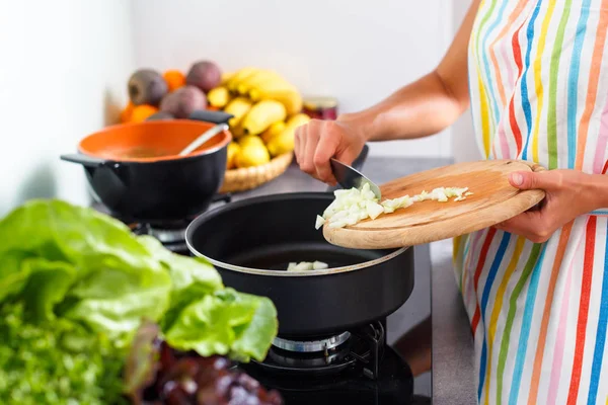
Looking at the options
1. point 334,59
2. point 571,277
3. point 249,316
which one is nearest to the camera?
point 249,316

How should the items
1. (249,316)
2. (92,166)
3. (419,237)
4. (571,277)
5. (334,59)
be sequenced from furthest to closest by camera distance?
(334,59) → (92,166) → (571,277) → (419,237) → (249,316)

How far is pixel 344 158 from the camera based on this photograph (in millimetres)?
1164

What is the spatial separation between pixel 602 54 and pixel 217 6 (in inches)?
44.7

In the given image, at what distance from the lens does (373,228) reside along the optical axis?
85 centimetres

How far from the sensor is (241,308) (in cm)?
56

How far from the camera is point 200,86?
5.59 ft

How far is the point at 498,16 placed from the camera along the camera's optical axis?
1108mm

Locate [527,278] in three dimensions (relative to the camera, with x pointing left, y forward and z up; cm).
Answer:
(-33, 102, -11)

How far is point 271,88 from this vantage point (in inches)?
66.8

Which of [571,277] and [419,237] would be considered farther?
[571,277]

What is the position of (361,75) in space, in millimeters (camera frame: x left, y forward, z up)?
(-152, 1842, 337)

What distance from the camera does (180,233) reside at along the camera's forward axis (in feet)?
4.23

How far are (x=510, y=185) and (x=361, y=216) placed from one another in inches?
7.6

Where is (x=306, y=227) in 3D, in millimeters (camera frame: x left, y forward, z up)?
(-4, 1143, -41)

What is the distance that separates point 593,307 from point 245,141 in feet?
2.97

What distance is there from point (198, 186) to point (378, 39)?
0.80 metres

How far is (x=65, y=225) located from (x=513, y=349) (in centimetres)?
73

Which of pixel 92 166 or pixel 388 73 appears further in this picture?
pixel 388 73

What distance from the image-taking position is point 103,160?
1143 mm

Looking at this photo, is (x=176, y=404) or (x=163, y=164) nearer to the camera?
(x=176, y=404)

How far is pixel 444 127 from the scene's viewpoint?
1.36 metres

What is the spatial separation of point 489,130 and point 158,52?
3.39ft
